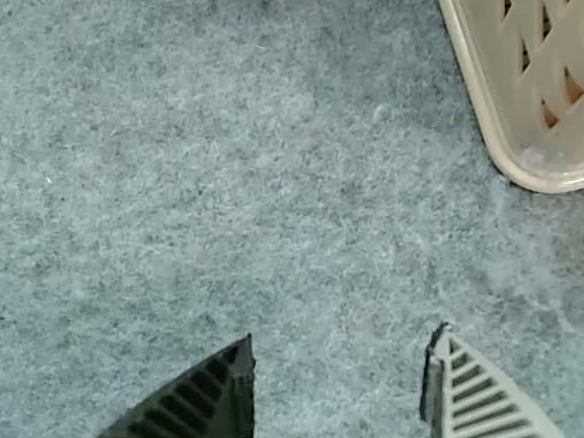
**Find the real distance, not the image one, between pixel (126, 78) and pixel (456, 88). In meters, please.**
About 0.099 meters apart.

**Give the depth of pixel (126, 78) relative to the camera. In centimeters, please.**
About 19.8 centimeters from the camera.

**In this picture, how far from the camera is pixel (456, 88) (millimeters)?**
192 millimeters, roughly.

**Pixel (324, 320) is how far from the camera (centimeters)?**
17.6 centimeters or so.

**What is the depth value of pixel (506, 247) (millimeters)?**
179 millimeters.

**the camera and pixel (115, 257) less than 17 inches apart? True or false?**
True.

